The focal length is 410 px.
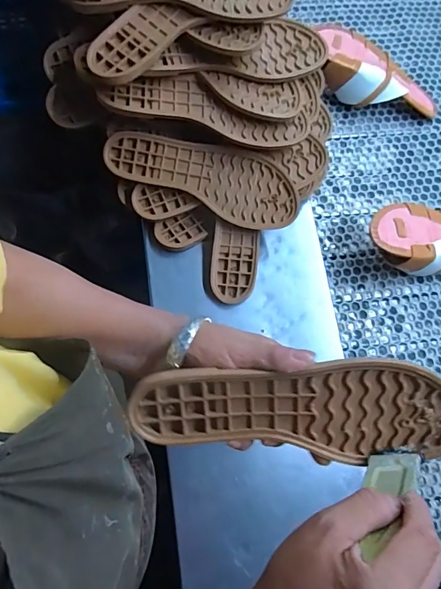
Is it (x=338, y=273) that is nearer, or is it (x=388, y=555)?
(x=388, y=555)

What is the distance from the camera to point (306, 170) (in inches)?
20.46

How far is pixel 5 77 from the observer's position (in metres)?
0.590

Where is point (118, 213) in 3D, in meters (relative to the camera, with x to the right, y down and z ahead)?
(-0.252, -0.200, 1.016)

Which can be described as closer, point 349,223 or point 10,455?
point 10,455

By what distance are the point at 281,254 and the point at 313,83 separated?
0.219 metres

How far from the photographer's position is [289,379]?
292 millimetres

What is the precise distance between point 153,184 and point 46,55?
0.654ft

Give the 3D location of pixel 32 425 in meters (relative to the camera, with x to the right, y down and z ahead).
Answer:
(-0.092, 0.065, 0.201)

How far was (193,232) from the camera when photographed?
545 millimetres

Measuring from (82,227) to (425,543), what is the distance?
3.223 feet

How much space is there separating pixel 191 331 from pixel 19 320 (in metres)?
0.138

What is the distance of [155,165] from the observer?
1.692 ft

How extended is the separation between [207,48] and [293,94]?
113 millimetres

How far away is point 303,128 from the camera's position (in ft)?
1.639

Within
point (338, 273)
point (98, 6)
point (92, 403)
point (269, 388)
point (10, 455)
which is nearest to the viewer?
point (10, 455)

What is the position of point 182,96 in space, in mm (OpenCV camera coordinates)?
(-45, -236, 489)

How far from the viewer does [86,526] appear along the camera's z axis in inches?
9.80

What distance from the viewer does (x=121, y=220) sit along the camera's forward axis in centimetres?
102.4

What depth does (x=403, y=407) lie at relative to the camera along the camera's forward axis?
0.986 feet

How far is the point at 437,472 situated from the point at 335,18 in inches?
28.26

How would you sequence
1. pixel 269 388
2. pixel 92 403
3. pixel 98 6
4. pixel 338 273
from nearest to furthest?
pixel 92 403
pixel 269 388
pixel 98 6
pixel 338 273

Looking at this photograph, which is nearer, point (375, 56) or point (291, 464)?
point (291, 464)
